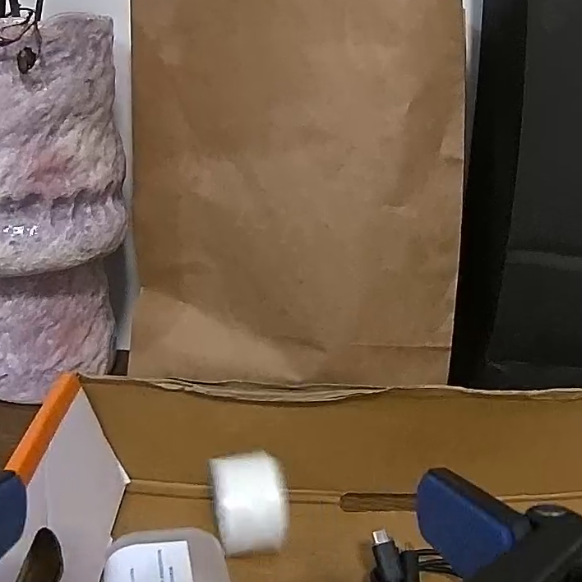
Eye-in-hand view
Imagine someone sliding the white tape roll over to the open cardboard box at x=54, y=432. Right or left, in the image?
Left
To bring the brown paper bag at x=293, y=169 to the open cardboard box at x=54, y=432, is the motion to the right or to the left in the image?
Left
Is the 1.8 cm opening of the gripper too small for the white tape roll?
Yes
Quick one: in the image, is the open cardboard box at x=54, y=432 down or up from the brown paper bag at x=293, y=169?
Down
